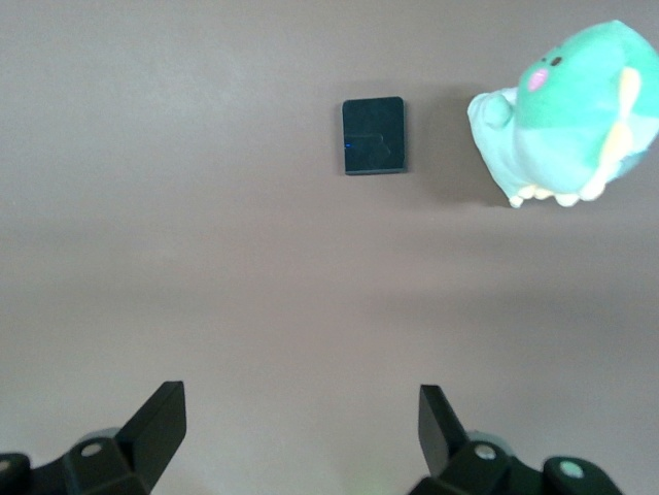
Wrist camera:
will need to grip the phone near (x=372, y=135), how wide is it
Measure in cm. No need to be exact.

7 centimetres

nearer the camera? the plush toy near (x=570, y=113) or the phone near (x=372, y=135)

the plush toy

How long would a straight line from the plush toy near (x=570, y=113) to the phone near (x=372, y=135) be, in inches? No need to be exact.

8 inches

